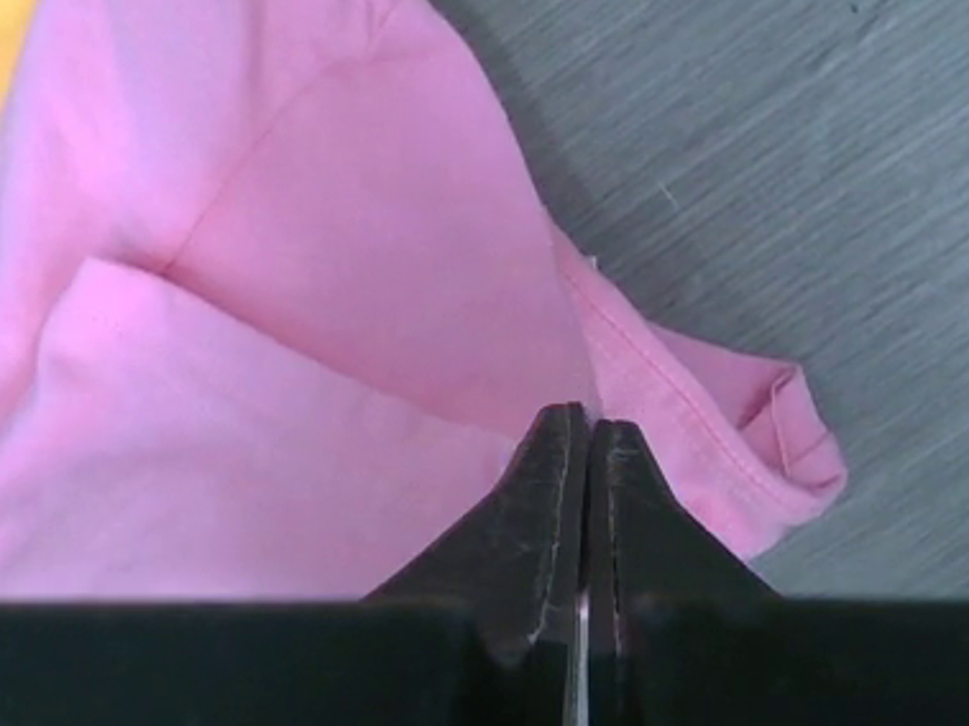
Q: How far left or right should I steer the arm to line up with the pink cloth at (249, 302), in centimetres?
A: left by 8.6 centimetres
